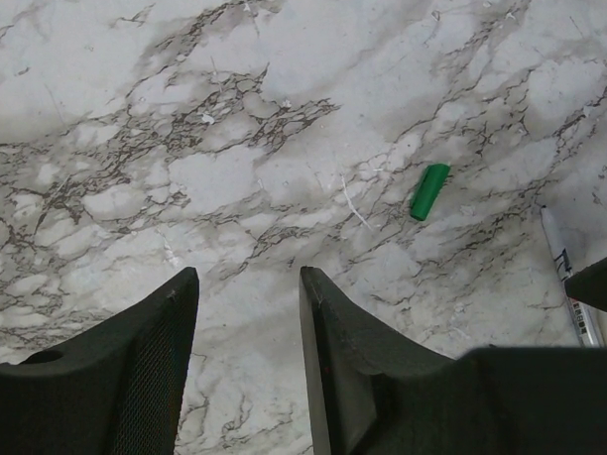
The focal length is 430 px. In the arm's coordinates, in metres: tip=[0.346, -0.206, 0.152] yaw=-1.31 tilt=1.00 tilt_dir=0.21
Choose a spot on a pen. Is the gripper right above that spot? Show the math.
Pen: pixel (582, 316)
Spot straight below the gripper: (239, 276)
Offset right in the picture: about 0.243 m
Offset up in the picture: about -0.029 m
Picture right, in the arm's axes = (cos(yaw), sin(yaw)) = (cos(-1.31), sin(-1.31)) = (0.258, -0.966)
Picture up, in the arm's axes = (-sin(yaw), cos(yaw)) = (0.966, 0.258)
Move = offset right * picture right + offset up * picture up = 0.243 * (0.258, -0.966) + (-0.029) * (0.966, 0.258) = (0.035, -0.242) m
Target = tip + move = (0.346, -0.206) + (0.035, -0.242) = (0.381, -0.448) m
Length of the move = sqrt(0.035^2 + (-0.242)^2) = 0.245 m
Lined up (within 0.02 m)? 0.245 >= 0.02, so no
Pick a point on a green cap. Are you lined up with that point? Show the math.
Green cap: pixel (436, 172)
Spot straight below the gripper: (239, 276)
Offset right in the picture: about 0.134 m
Offset up in the picture: about 0.070 m
Picture right, in the arm's axes = (cos(yaw), sin(yaw)) = (cos(-1.31), sin(-1.31)) = (0.258, -0.966)
Picture up, in the arm's axes = (-sin(yaw), cos(yaw)) = (0.966, 0.258)
Move = offset right * picture right + offset up * picture up = 0.134 * (0.258, -0.966) + 0.070 * (0.966, 0.258) = (0.102, -0.111) m
Target = tip + move = (0.346, -0.206) + (0.102, -0.111) = (0.448, -0.317) m
Length of the move = sqrt(0.102^2 + (-0.111)^2) = 0.151 m
Lined up (within 0.02 m)? 0.151 >= 0.02, so no
